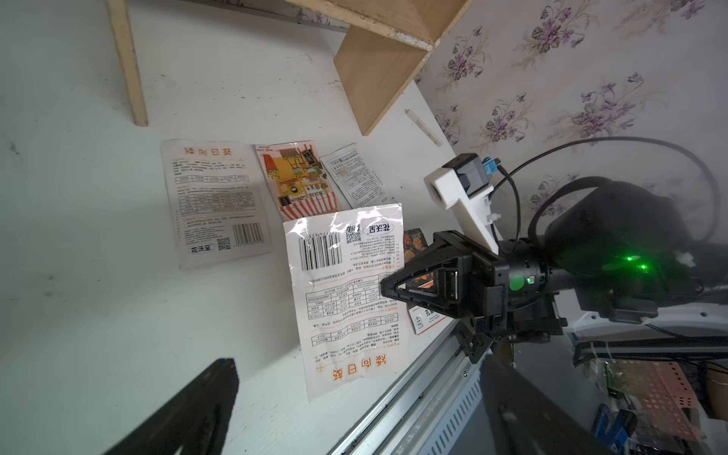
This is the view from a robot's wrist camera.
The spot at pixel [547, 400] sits 0.07m from the camera.
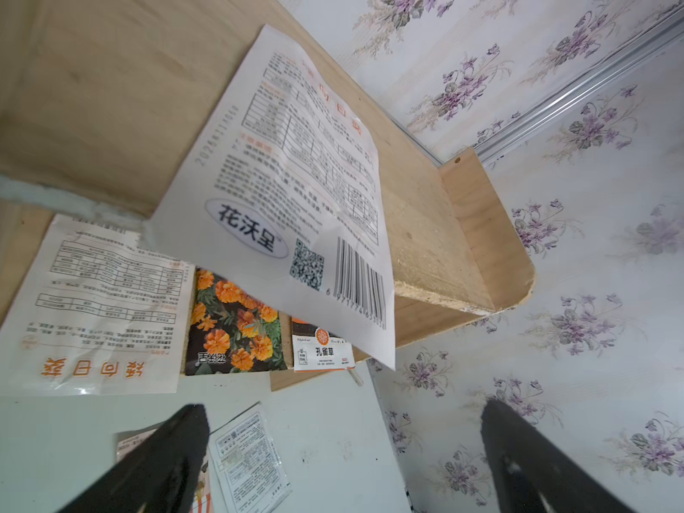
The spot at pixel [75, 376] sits 0.21m from the camera.
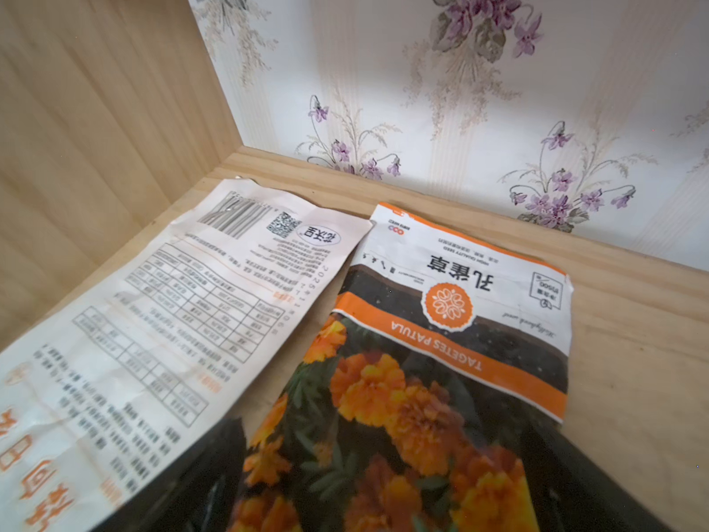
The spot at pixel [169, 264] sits 0.17m from the camera.
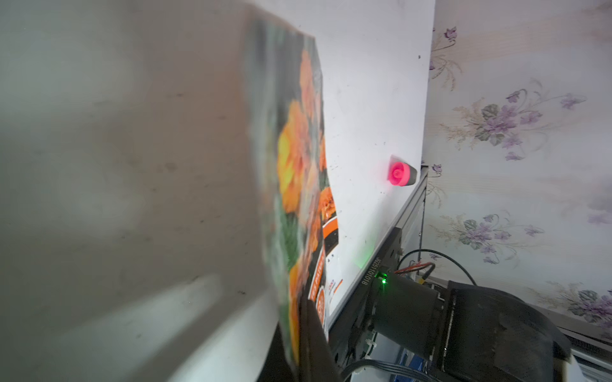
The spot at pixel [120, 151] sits 0.06m from the camera.
